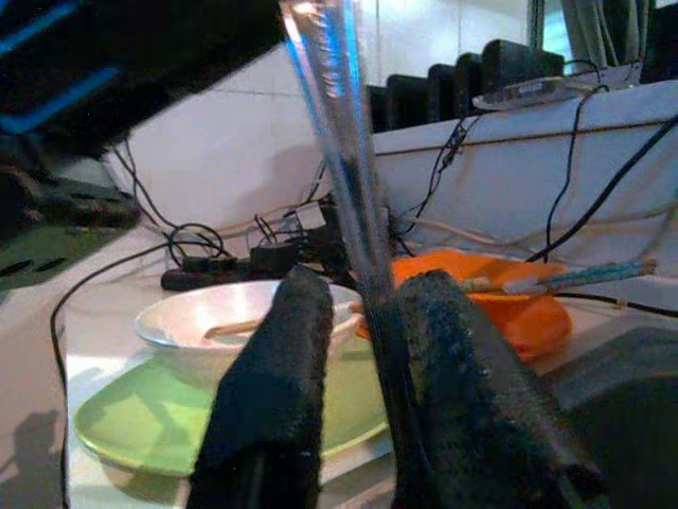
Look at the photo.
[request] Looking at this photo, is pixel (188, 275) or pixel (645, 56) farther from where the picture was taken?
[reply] pixel (188, 275)
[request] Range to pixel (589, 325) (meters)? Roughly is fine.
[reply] 0.42 m
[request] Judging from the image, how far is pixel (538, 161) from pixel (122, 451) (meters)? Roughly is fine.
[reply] 0.51 m
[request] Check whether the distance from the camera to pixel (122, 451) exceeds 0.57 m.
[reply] no
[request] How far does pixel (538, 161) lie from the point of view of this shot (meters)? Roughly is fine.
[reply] 0.52 m
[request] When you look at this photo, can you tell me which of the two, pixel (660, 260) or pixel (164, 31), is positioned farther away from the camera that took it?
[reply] pixel (660, 260)
